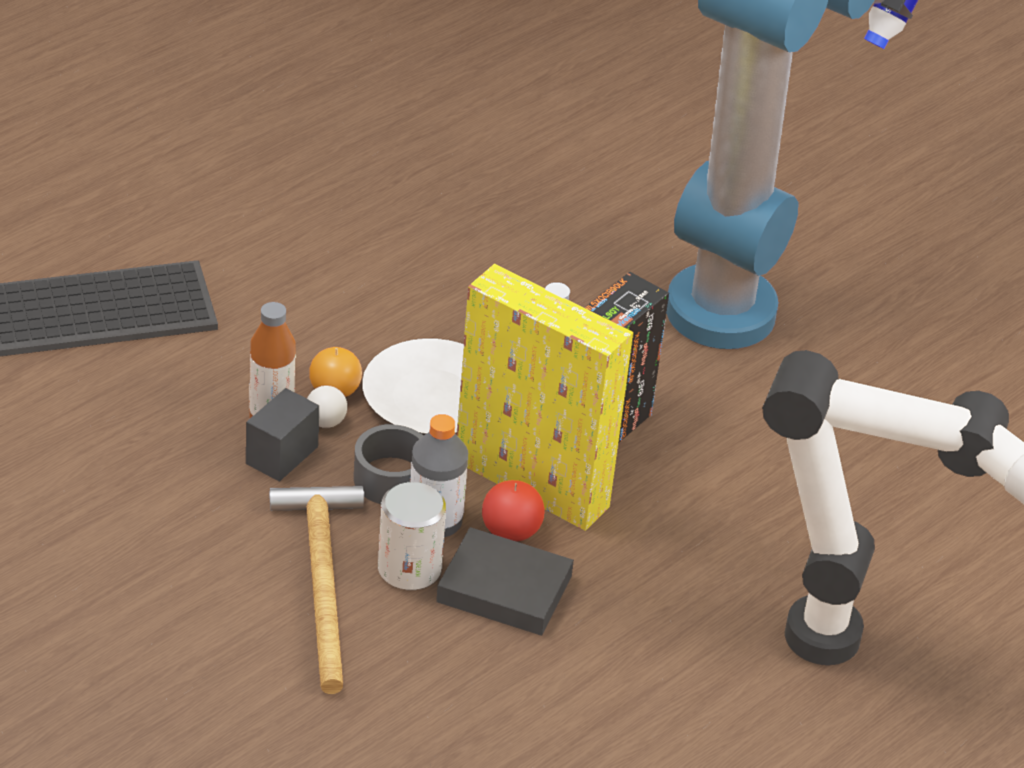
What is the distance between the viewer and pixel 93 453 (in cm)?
331.0

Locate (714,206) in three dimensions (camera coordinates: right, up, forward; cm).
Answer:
(25.4, 22.3, 343.6)

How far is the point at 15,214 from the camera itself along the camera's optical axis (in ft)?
11.95

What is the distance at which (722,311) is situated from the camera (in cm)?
353.3

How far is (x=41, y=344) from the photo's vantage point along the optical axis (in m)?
3.43

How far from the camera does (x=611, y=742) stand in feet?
9.93

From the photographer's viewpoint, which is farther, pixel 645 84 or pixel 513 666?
pixel 645 84

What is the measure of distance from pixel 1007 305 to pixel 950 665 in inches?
26.65

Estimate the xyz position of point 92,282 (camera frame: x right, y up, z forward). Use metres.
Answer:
(-0.540, 0.131, 3.522)

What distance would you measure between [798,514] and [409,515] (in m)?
0.51

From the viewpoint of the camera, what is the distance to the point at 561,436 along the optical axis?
3206 millimetres

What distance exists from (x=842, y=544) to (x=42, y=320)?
1082 mm

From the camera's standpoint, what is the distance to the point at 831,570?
304.4cm

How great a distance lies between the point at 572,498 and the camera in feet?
10.67

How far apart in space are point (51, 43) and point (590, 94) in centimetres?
77.9

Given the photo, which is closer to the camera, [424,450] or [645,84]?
[424,450]

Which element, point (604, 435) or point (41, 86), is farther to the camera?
point (41, 86)
